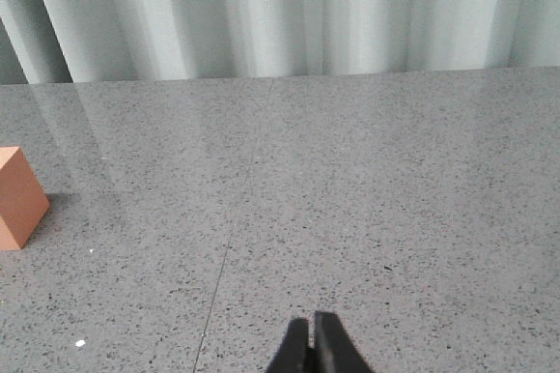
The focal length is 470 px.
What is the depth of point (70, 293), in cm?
34.5
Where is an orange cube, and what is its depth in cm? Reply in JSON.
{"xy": [24, 203], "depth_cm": 39.4}
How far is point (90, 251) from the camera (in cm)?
38.0
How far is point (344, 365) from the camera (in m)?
0.088
